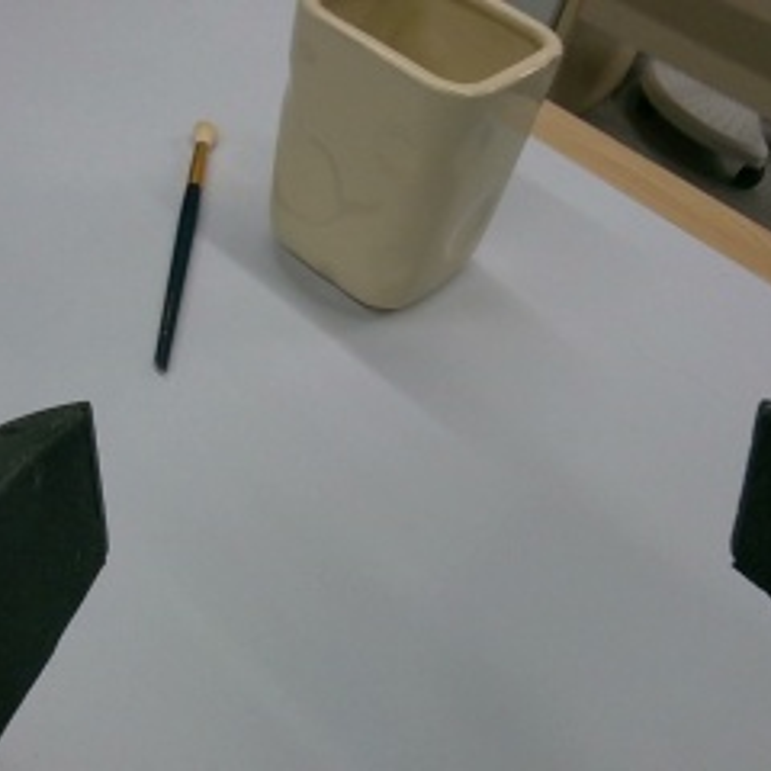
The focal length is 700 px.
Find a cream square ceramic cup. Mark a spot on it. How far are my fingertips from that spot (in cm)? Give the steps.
Where the fingertips would meet: at (413, 425), depth ~ 11.2 cm
Cream square ceramic cup: at (406, 149), depth ~ 23.6 cm
Forward = object depth - fingertip depth = 23.6 - 11.2 = 12.4 cm
Right of the fingertips ~ 0.7 cm
Down from the fingertips ~ -8.6 cm
Total distance = sqrt(forward**2 + right**2 + down**2) = sqrt(12.4**2 + 0.7**2 + (-8.6)**2) = 15.1 cm
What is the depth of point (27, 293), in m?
0.270
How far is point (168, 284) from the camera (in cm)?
28.5
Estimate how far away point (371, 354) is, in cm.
28.8
